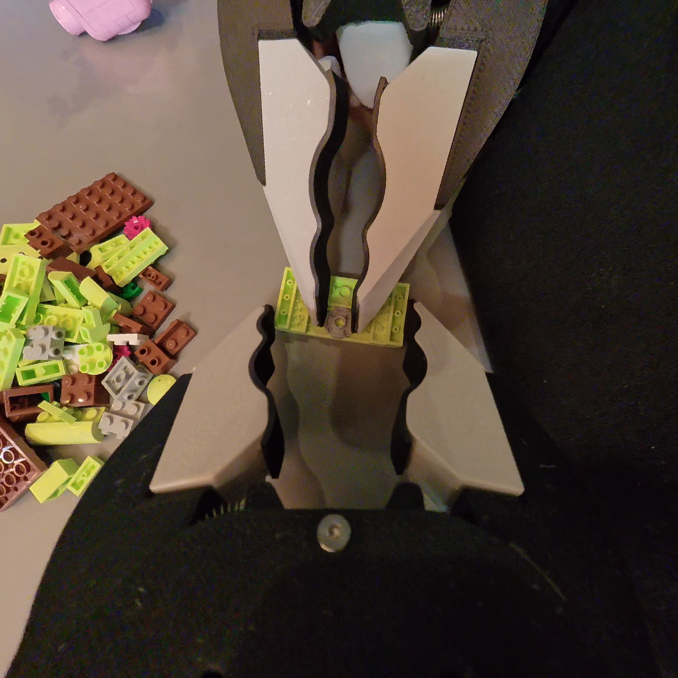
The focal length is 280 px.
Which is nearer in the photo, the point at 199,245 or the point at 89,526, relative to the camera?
the point at 89,526

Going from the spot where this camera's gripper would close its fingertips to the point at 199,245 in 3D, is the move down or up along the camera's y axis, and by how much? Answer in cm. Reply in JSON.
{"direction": "up", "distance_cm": 3.9}

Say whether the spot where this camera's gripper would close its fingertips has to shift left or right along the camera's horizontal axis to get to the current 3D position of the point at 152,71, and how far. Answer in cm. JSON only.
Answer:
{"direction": "left", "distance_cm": 12.3}

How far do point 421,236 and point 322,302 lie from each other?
0.167 feet

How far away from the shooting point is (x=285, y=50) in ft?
0.29

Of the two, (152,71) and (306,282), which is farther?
(152,71)

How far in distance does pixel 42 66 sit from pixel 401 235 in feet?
0.91

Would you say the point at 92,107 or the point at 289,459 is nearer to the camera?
the point at 289,459

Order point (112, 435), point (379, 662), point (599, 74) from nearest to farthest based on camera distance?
point (379, 662), point (599, 74), point (112, 435)

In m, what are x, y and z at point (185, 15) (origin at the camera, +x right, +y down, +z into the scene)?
(-0.105, -0.222, 0.195)

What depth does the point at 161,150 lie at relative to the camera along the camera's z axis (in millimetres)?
175

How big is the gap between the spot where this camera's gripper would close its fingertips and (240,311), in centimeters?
5.3

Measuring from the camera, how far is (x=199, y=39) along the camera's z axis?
19.1 cm

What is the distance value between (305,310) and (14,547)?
17.5cm

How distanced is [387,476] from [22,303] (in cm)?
18.7

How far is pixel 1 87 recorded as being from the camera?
0.19 metres

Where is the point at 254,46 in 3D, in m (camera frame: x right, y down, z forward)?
(-0.027, -0.092, 0.089)

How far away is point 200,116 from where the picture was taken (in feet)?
0.59

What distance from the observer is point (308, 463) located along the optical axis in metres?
0.14

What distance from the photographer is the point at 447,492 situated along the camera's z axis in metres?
0.06

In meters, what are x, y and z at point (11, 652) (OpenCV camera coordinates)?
(-0.143, 0.137, 0.124)

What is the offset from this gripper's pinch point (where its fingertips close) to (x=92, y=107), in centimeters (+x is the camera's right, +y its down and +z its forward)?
(-15.8, -13.4, 2.9)

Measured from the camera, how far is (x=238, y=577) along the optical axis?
4.5cm

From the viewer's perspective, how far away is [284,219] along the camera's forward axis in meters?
0.11

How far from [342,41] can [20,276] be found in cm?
17.3

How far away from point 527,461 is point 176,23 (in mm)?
315

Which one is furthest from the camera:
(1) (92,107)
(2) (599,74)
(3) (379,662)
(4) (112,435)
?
(1) (92,107)
